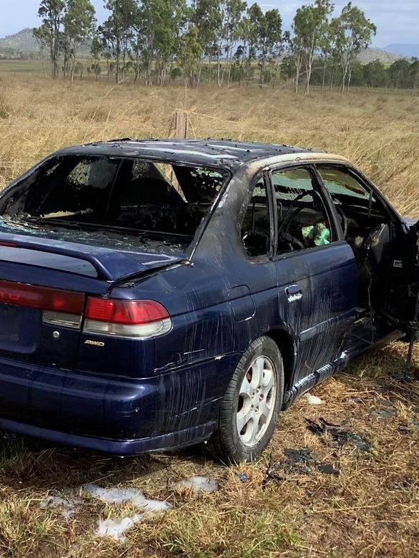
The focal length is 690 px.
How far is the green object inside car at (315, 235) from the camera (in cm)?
423.4
